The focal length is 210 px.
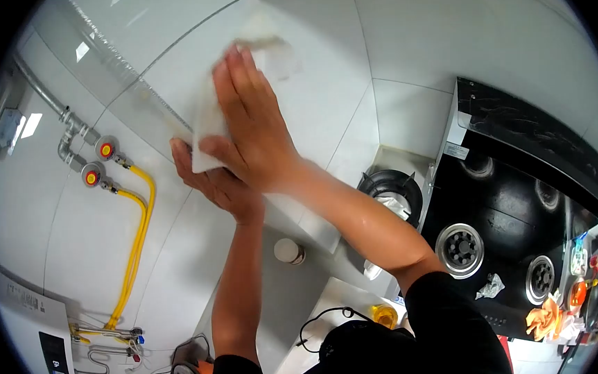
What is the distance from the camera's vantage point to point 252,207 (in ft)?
1.00

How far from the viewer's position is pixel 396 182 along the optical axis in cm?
77.4

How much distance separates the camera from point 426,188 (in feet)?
2.53

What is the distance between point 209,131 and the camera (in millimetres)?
206

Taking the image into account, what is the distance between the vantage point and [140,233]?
0.50m

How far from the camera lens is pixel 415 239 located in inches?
11.46

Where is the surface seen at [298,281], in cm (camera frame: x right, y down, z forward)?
(-0.3, 42.7, 90.4)

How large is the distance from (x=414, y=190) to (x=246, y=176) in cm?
63.5

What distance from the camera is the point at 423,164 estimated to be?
2.707ft

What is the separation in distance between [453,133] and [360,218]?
0.45 m

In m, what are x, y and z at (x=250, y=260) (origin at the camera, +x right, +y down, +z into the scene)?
(-0.081, 0.121, 0.334)

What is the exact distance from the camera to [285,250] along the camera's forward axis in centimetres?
74.6

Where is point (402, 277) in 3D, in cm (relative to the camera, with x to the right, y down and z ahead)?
(17.4, 15.1, 30.6)

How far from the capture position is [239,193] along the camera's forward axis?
0.28 m
